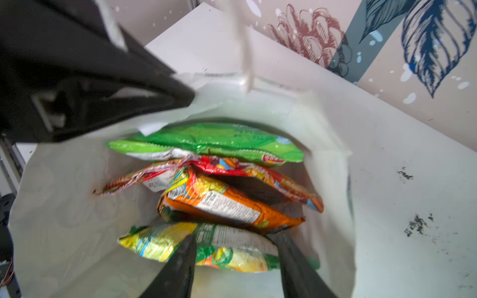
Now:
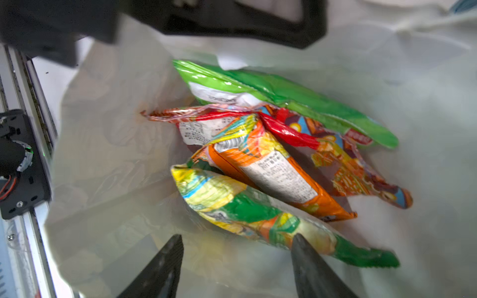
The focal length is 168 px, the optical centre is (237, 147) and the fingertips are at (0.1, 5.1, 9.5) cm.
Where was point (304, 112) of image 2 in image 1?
[221, 153]
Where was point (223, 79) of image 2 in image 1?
[148, 146]
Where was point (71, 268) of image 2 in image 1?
out of view
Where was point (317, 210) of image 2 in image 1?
[268, 224]
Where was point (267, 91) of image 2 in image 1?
[190, 142]
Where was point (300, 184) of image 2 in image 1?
[242, 209]
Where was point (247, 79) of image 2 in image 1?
[171, 137]
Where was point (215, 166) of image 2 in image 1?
[177, 209]
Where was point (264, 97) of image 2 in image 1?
[188, 150]
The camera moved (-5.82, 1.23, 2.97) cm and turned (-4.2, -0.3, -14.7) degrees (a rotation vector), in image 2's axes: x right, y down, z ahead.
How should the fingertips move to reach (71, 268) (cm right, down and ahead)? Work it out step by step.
In image 1: out of view, so can't triangulate
Depth ≈ 9.2 cm
Right of the camera ≈ -9.1 cm
Down from the camera ≈ 6.2 cm
From the fingertips = (right, down, depth) − fingertips = (-9.1, 6.2, 9.2) − (0.1, 5.1, 9.5) = (-9.2, 1.1, -0.3) cm
Would closing now pinch that exact spot? no
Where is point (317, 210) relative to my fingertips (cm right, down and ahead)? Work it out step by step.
In image 1: (268, 224)
Lens distortion: small
With the camera's turn undone = (268, 224) rotated by (4.2, 0.3, 14.7) degrees = (250, 215)
Disparity in x = 250 − 317 = -67 px
Pixels from centre = 250 − 237 = 13 px
Depth = (focal length × move right − pixels from centre × move ahead) / disparity = (168 × (-5.82) − 13 × 2.97) / (-67) = (-977.76 − 38.61) / (-67) = -1016.37 / (-67) = 15.2 cm
Right of the camera ≈ 7.3 cm
Down from the camera ≈ 5.4 cm
From the fingertips = (right, down, depth) − fingertips = (7.3, 5.4, 15.2) − (0.1, 5.1, 9.5) = (7.2, 0.3, 5.7) cm
Would closing now pinch that exact spot? no
